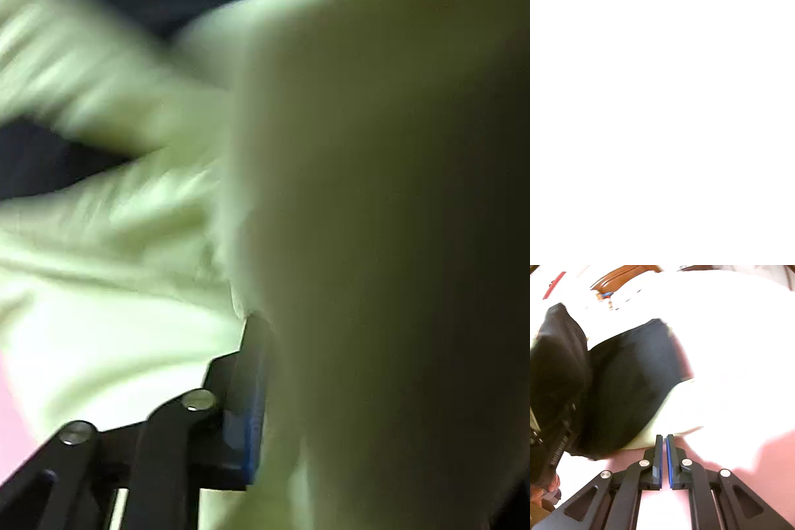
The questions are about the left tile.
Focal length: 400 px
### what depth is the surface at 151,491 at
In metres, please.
0.053 m.

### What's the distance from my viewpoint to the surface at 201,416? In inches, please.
2.8 in.

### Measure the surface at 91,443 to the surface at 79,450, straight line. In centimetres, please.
0.3 cm.

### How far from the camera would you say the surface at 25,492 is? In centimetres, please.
5.0 cm.

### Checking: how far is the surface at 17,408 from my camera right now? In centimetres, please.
28.7 cm.

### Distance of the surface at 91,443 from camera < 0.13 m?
Yes.

